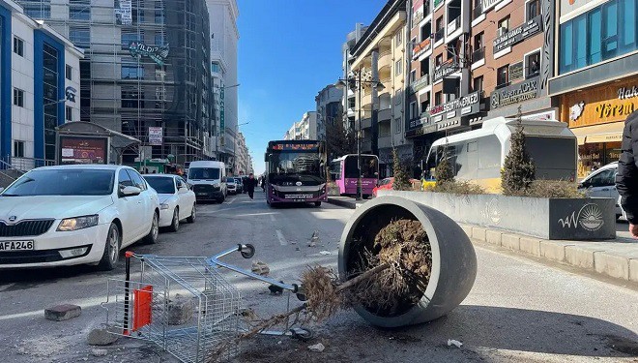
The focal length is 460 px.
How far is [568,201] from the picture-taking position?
8188mm

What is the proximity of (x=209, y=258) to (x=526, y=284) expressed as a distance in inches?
167

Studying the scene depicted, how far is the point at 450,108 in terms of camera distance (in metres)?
30.9

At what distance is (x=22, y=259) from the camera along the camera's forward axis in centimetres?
565

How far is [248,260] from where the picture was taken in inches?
297

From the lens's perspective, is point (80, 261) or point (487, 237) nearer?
point (80, 261)

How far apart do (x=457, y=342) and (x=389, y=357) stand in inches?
26.3

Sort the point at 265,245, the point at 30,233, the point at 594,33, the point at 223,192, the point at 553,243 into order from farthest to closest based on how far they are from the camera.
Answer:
the point at 223,192 > the point at 594,33 > the point at 265,245 > the point at 553,243 > the point at 30,233

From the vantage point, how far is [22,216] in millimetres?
5723

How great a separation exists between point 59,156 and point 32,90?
16.6 metres

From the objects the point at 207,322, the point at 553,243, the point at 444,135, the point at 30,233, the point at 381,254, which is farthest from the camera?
the point at 444,135

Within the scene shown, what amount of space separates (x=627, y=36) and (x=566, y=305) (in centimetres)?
1654

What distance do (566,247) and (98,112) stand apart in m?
52.4

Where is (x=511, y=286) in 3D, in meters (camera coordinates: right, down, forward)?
(2.46, 1.33, 5.81)

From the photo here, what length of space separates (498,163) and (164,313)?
12407mm

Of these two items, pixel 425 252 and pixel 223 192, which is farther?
pixel 223 192

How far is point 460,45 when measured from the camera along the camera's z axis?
3156 cm

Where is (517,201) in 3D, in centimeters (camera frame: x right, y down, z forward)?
(397, 41, 911)

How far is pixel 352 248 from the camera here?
14.4ft

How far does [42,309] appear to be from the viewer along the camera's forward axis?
15.5 feet

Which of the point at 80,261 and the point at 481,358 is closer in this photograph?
the point at 481,358

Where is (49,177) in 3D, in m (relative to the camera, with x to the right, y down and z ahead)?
(-4.34, -0.06, 7.36)

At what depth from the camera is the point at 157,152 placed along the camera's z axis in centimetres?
5278
